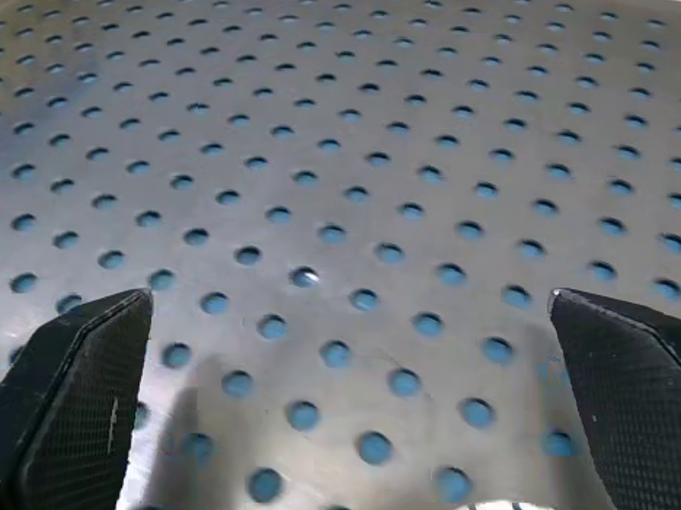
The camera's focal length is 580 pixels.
(1) Which object, point <475, 430> or point <546, 25>, has more distance to the camera? Tell me briefly.
Solution: Probably point <546, 25>.
(2) Point <587, 311> — depth in cm? Tell me briefly.
Solution: Somewhere near 9.5 cm.
(3) How far apart are point <291, 403> and point <149, 470> in real space, point to point in cm? Tell me briefly.
Solution: Straight line: 3.1 cm.
(4) Which one is more in the foreground, point <80, 419> or point <149, 470>? Tell me briefly.
Solution: It's point <80, 419>.
